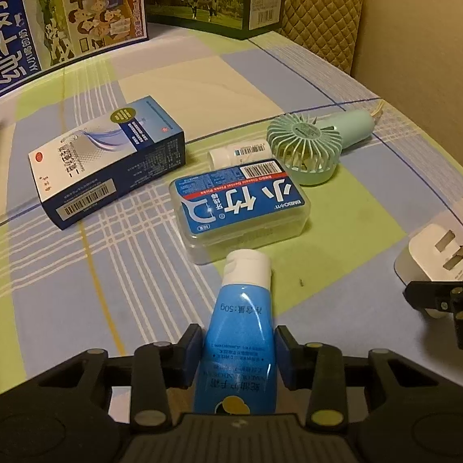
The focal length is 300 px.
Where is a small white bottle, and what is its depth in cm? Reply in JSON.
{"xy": [239, 154], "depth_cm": 21.9}
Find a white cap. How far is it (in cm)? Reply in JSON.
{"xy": [247, 268], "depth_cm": 16.5}
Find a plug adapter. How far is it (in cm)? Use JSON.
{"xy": [429, 247], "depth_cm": 18.1}
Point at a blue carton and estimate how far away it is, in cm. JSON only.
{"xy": [104, 158], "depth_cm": 19.4}
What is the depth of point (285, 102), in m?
0.305
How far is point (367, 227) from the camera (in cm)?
22.3
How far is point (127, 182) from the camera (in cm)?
21.8
